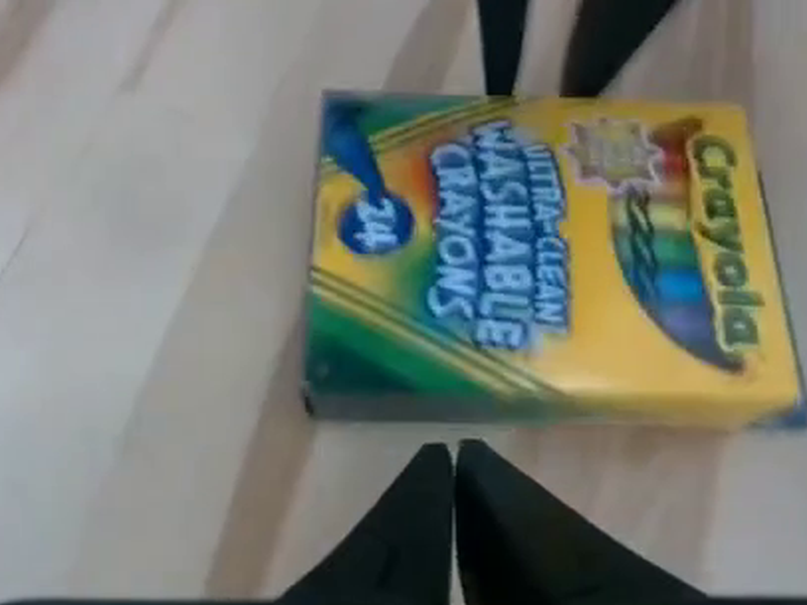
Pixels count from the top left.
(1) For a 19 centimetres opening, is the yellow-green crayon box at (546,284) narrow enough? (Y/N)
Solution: Y.
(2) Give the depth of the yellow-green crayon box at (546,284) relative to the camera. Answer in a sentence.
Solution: Measured from the camera, the yellow-green crayon box at (546,284) is 12.5 centimetres away.
